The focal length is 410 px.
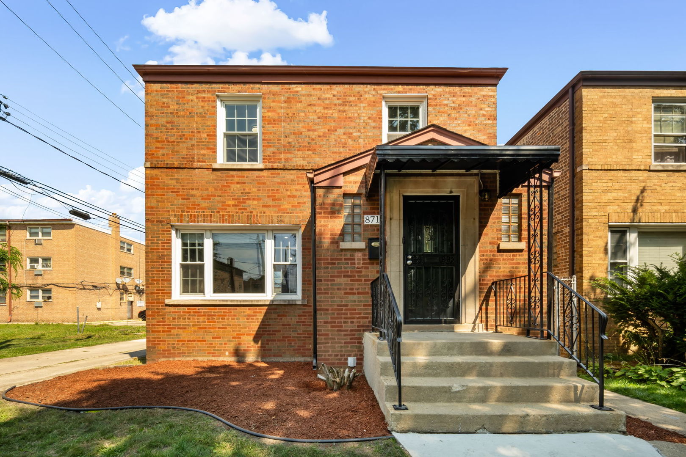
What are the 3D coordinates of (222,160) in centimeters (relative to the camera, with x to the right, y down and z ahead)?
(-250, -141, 845)

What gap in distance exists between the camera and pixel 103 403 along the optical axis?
5.31 m

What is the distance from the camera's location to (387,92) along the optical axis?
8.52m

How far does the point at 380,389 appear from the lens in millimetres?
4773

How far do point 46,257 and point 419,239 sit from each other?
94.7 ft

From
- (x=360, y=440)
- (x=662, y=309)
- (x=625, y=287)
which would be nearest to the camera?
(x=360, y=440)

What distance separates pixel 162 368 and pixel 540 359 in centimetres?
622

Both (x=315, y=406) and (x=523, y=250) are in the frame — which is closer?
(x=315, y=406)

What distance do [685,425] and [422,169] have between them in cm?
440

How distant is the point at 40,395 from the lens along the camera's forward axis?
5.84 m

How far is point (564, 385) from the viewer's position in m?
4.48

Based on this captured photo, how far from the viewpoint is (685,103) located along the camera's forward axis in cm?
838

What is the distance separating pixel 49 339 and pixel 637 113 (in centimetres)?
1903

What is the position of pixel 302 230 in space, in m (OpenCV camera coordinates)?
(-0.82, 0.05, 8.27)

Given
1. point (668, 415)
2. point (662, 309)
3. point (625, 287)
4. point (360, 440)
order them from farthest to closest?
point (625, 287), point (662, 309), point (668, 415), point (360, 440)

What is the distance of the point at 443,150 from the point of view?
5219 millimetres

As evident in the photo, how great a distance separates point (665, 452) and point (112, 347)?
42.8ft

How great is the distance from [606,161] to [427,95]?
148 inches

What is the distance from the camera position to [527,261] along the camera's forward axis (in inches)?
247

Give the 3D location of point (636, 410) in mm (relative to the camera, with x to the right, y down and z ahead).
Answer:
(3535, 2197, 4914)

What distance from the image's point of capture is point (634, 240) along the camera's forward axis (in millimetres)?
8117

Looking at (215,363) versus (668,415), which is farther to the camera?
(215,363)

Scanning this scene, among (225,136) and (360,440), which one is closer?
(360,440)
